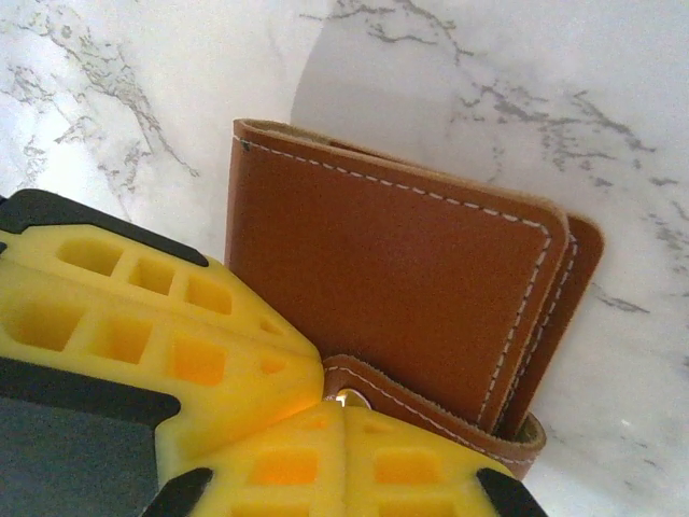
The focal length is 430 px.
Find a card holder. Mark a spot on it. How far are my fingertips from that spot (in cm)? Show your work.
Where the fingertips would meet: at (346, 425), depth ≈ 9.3 cm
Card holder: at (434, 285), depth ≈ 7.6 cm
Ahead = object depth − fingertip depth = 7.6 − 9.3 = -1.7 cm
Right of the fingertips ≈ 1.5 cm
Down from the fingertips ≈ -3.2 cm
Total distance = √(ahead² + right² + down²) = √((-1.7)² + 1.5² + (-3.2)²) = 3.9 cm
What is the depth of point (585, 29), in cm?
6.7
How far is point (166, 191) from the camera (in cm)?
13.3
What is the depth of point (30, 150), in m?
0.173
